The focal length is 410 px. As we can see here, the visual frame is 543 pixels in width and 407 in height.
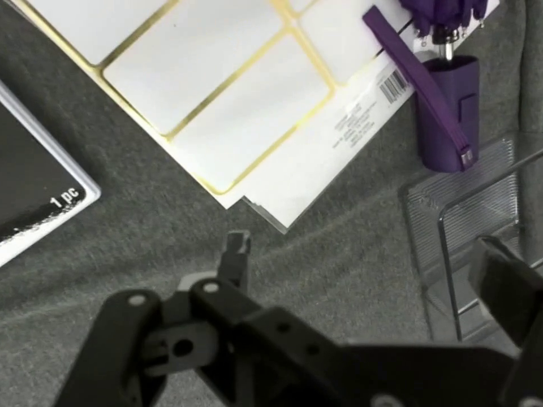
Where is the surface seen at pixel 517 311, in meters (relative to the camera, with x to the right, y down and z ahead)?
(0.078, 0.034, 0.128)

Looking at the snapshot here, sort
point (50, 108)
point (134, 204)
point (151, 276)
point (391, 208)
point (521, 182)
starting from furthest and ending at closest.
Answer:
point (521, 182) → point (391, 208) → point (151, 276) → point (134, 204) → point (50, 108)

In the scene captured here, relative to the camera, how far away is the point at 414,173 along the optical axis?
32.9cm

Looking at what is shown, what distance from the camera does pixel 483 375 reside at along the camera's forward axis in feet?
0.28

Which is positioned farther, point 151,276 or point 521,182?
point 521,182

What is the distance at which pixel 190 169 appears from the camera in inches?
10.40

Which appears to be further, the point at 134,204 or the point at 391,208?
the point at 391,208

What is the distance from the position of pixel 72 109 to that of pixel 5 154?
0.129 ft

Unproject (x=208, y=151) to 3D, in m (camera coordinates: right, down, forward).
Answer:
(-0.040, -0.033, 0.264)

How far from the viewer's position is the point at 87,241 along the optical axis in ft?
0.85

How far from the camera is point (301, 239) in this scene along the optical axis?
31.5cm

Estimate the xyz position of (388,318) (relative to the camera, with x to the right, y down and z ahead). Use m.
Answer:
(0.109, 0.108, 0.384)

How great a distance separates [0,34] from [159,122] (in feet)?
0.27

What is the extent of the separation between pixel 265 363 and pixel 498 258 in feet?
0.31

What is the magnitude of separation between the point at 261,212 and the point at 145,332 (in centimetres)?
20.0

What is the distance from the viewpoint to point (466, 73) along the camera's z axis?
0.27 m

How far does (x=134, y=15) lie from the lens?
0.22 m

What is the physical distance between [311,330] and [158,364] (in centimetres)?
4.6

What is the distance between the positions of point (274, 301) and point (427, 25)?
0.731ft

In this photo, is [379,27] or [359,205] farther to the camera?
[359,205]

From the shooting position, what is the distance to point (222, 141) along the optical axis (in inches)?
10.38

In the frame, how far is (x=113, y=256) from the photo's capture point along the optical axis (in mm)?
271

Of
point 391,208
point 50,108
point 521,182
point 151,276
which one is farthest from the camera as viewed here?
point 521,182
